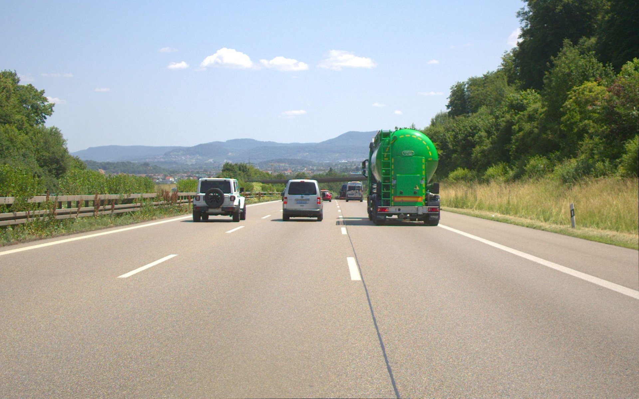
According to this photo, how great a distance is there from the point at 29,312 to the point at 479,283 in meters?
7.22

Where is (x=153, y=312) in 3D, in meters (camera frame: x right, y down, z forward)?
(-1.87, 1.32, 13.01)

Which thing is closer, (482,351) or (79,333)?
(482,351)

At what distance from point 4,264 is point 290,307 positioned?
8149 millimetres

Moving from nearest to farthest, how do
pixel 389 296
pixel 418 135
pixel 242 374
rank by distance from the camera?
pixel 242 374, pixel 389 296, pixel 418 135

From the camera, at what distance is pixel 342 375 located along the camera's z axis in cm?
893

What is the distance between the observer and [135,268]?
1951cm

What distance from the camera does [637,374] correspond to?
356 inches

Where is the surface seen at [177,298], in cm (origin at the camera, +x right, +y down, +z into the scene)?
(-180, 131, 1468)

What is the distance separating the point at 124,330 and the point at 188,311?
181 cm

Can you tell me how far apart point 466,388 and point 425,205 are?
115 ft

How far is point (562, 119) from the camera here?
78.5 meters

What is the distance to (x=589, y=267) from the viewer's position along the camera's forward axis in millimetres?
20724

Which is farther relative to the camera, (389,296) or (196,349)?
(389,296)

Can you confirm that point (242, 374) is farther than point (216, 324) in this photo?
No

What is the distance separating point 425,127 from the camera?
145ft

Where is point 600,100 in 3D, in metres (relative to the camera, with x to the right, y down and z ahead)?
(18.03, -6.01, 72.60)

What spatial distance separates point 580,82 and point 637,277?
206 feet

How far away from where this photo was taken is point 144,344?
1055 centimetres

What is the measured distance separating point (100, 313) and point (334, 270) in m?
7.13

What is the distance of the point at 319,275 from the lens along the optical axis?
18509 mm

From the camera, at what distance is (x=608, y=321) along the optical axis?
1263 centimetres

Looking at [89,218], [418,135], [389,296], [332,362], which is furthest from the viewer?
[418,135]
